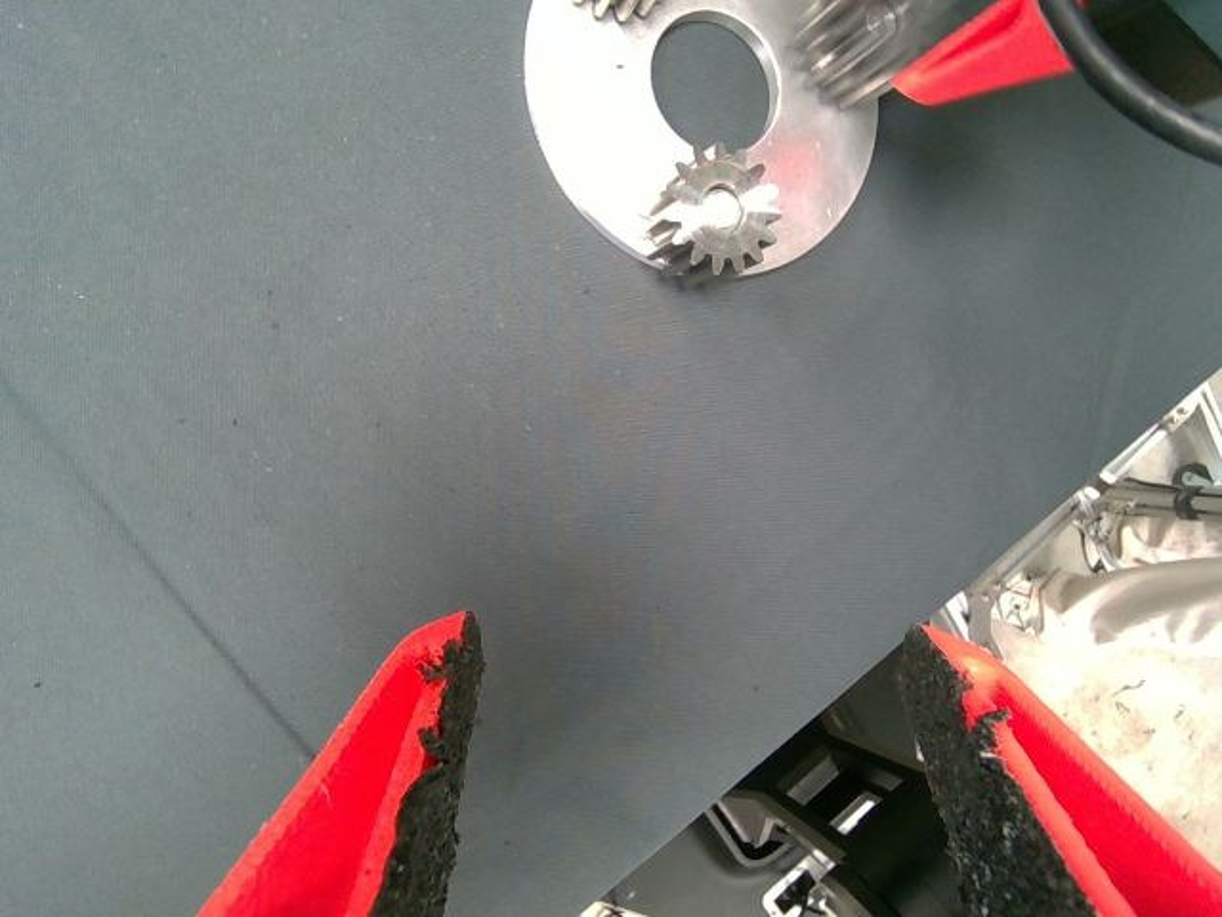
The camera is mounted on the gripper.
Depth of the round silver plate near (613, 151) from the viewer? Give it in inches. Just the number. 10.0
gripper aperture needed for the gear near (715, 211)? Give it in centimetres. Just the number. 4.2
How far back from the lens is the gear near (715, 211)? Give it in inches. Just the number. 9.7
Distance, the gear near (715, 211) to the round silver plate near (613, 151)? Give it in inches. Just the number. 1.6
